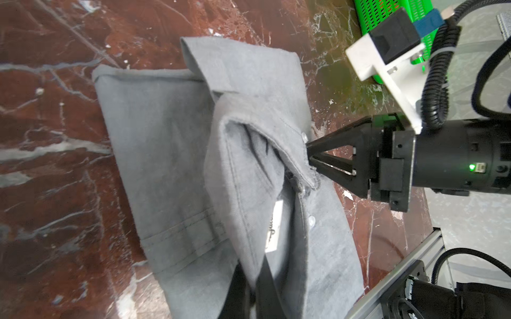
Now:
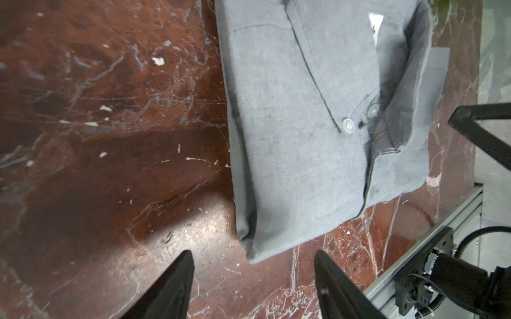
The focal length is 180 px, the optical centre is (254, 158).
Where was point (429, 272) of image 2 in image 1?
[409, 297]
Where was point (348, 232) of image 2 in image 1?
hidden
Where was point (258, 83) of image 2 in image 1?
[279, 108]
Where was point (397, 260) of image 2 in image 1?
[380, 282]
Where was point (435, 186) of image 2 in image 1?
[400, 219]
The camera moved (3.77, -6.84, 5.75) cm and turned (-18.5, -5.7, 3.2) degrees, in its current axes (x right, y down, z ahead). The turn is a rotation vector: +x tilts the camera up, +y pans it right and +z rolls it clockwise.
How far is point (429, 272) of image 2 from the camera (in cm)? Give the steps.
In image 1: (409, 297)
Lens distortion: small, but non-square pixels can throw off triangulation
Depth by eye ~ 30.3 cm
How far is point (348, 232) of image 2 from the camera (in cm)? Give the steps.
In image 1: hidden, so can't triangulate
Depth by eye ~ 22.3 cm
